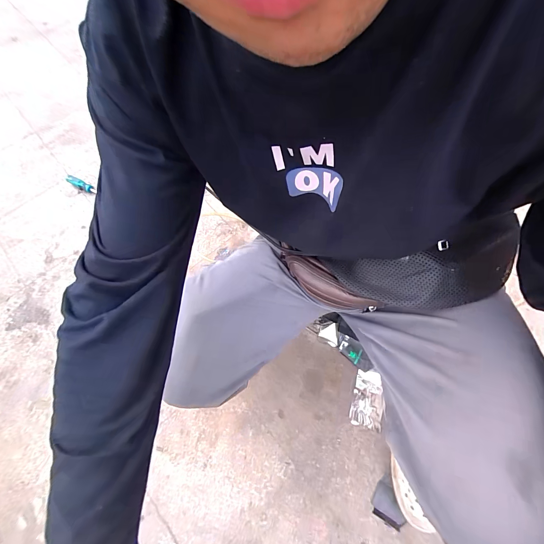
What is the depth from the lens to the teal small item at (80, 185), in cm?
105.0
